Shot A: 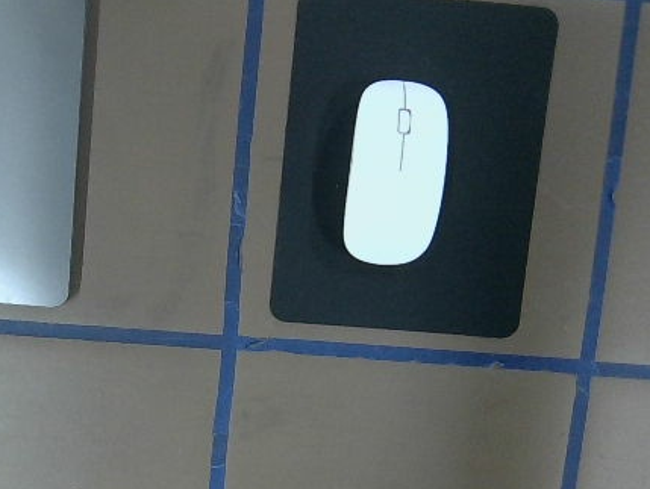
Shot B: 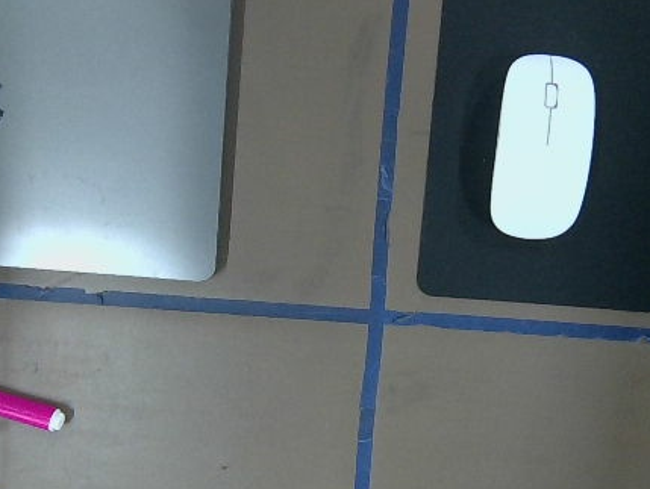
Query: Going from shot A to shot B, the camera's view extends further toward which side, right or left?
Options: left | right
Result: left
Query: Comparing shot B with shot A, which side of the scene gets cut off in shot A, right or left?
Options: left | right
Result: left
